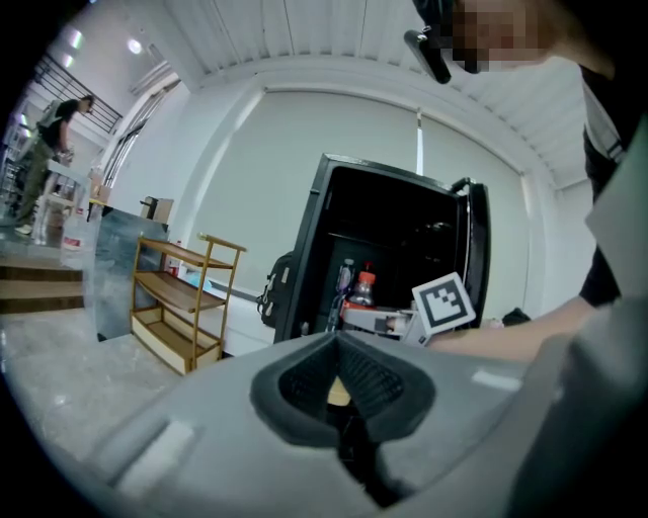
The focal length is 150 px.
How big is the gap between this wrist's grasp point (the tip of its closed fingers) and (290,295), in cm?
19.9

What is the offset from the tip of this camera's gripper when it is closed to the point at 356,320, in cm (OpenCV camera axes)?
(3.7, 4.6, 12.1)

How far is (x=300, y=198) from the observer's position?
3.318ft

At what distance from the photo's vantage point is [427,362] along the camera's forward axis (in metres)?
0.060

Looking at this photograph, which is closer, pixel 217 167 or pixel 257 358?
pixel 257 358

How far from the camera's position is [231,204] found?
101.4cm

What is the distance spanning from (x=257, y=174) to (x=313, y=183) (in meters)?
1.007

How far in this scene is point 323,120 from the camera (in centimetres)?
105.8

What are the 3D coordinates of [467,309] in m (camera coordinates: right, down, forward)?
(0.166, 0.062, 0.141)

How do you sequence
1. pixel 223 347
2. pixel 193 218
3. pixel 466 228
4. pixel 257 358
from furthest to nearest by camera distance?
pixel 193 218 > pixel 223 347 > pixel 466 228 > pixel 257 358

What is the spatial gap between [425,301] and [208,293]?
1043 mm

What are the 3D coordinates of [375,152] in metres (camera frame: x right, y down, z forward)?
(0.362, -0.834, 1.031)

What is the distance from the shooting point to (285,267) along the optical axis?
0.780 m

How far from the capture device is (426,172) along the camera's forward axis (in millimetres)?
1013

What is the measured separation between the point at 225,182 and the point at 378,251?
50.18 inches

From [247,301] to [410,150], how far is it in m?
1.773

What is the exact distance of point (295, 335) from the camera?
0.312 m

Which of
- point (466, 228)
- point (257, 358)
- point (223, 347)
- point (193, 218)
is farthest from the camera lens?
point (193, 218)

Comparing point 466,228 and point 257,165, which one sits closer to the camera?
point 466,228

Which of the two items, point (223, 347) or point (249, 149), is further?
point (249, 149)

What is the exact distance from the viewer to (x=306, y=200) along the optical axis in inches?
39.75

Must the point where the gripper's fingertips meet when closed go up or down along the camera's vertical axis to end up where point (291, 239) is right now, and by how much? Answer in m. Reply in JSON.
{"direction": "up", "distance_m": 0.179}

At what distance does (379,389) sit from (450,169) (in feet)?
5.380

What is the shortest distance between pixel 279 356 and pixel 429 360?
0.077m

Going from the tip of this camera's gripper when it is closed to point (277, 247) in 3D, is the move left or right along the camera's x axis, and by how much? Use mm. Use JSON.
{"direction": "left", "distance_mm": 351}

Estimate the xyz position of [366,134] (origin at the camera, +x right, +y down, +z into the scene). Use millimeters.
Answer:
(307, -1034, 1044)

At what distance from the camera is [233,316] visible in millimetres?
762
